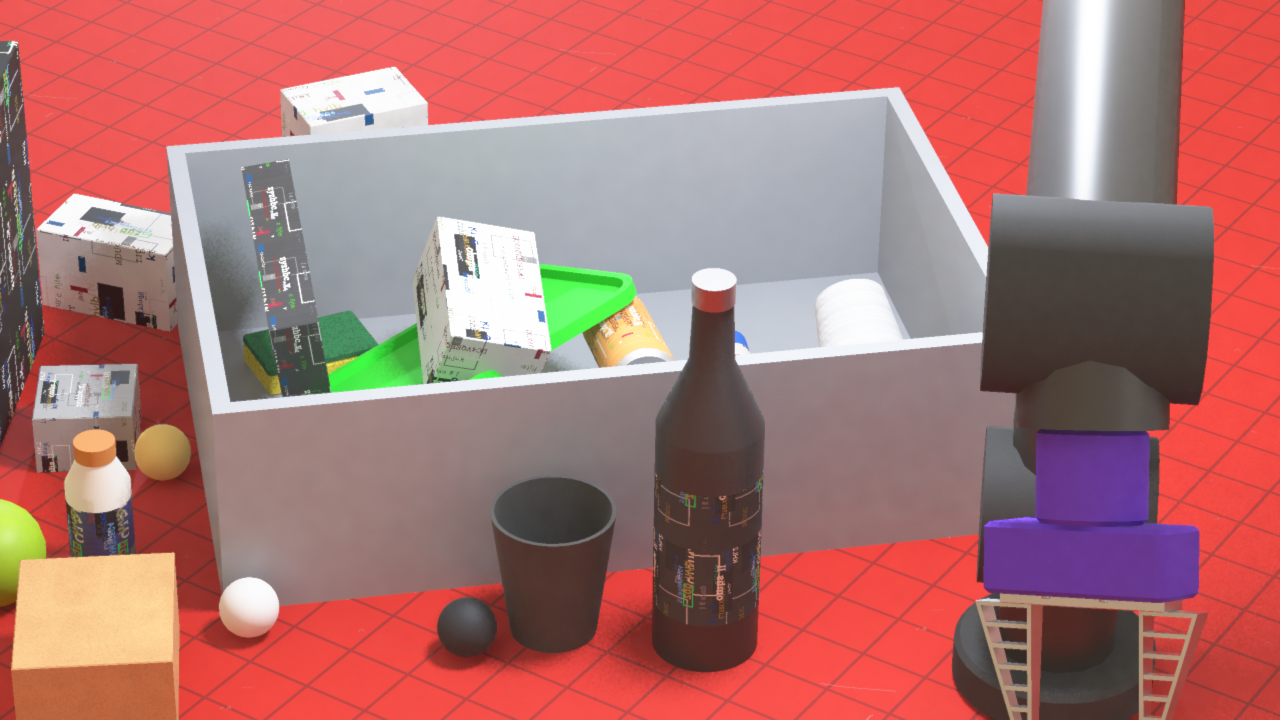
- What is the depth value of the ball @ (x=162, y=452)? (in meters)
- The ball @ (x=162, y=452) has a depth from the camera of 2.7 metres.
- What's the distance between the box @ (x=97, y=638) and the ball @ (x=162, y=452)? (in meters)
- The 3D distance between the box @ (x=97, y=638) and the ball @ (x=162, y=452) comes to 0.3 metres.
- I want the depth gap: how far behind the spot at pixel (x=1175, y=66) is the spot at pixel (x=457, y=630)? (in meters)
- Taking the spot at pixel (x=1175, y=66) as the reference, the spot at pixel (x=457, y=630) is farther away by 0.5 metres.
